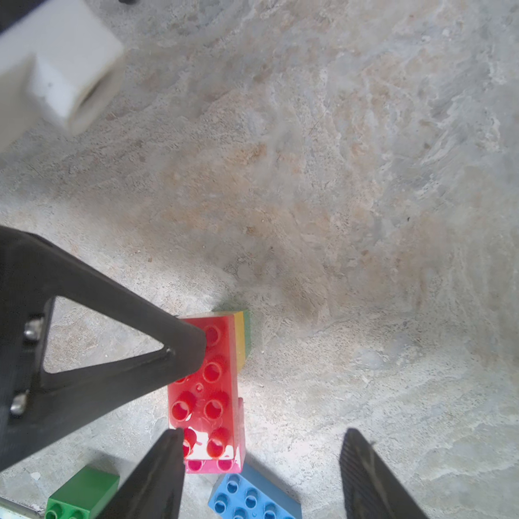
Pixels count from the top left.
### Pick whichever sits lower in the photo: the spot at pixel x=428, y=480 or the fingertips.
the spot at pixel x=428, y=480

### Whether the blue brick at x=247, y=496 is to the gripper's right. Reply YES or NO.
NO

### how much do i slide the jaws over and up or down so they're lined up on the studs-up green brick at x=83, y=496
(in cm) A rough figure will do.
13 cm left; 14 cm down

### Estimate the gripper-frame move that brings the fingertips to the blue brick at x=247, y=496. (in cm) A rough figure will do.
1 cm left; 14 cm down; 6 cm forward

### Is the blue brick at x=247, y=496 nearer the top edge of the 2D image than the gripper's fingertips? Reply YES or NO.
NO

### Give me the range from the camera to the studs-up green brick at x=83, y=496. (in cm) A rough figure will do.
~21 cm

